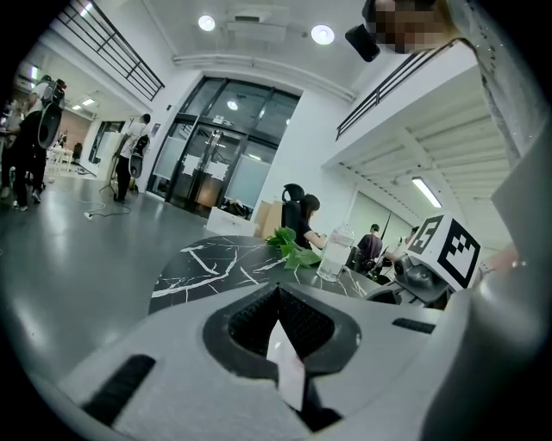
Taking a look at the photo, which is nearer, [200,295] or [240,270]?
[200,295]

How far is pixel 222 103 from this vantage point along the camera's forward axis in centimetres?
302.8

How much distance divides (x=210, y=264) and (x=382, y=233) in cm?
481.7

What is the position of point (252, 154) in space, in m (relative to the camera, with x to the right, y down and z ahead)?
(-0.641, -1.746, 3.275)

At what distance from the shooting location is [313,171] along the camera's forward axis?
10.090 ft

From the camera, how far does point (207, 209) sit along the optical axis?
3322 mm

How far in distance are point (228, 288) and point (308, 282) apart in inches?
8.99

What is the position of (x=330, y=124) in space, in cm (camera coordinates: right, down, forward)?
(149.7, -260.3, 295.5)

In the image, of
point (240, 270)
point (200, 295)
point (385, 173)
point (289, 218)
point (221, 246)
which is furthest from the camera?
point (385, 173)

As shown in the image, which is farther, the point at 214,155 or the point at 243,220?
the point at 214,155

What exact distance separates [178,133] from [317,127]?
4.12 meters

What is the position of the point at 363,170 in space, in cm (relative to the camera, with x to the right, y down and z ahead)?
(225.7, -124.8, 288.6)

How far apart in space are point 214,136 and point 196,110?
51.53 inches

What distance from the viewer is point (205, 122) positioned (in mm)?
2986

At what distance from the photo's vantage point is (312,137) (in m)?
2.98

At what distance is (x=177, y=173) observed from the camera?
3.14 metres

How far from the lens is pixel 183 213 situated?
9.661 ft

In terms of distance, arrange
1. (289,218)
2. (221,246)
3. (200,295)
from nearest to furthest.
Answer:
(200,295), (221,246), (289,218)

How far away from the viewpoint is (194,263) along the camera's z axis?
23.2 centimetres

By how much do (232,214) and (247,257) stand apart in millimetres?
2599

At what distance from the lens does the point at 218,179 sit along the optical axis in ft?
10.70

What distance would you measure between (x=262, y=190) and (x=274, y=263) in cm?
277.6
